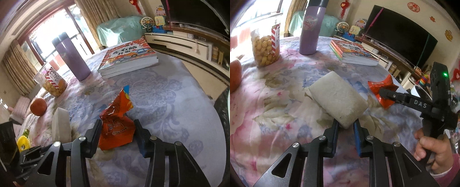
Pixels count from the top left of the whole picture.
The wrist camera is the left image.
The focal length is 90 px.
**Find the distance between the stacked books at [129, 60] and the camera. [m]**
approx. 0.187 meters

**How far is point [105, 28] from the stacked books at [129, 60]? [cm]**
approx. 171.6 centimeters

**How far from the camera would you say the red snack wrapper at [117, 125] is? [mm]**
approx. 110 millimeters

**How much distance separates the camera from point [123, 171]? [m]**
approx. 0.076 meters

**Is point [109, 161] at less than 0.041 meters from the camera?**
no

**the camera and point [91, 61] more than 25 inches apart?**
no

